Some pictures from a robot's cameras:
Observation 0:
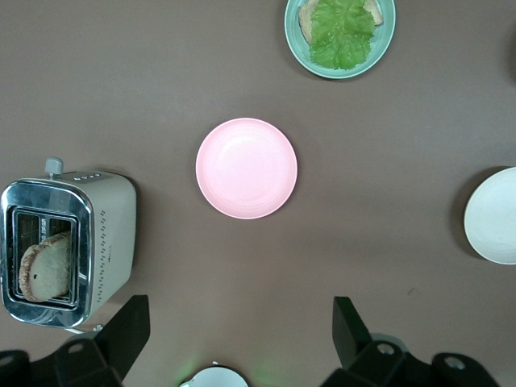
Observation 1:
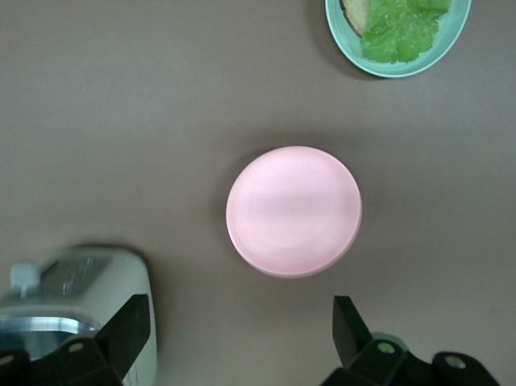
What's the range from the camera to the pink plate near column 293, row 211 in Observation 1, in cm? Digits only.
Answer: 48.1
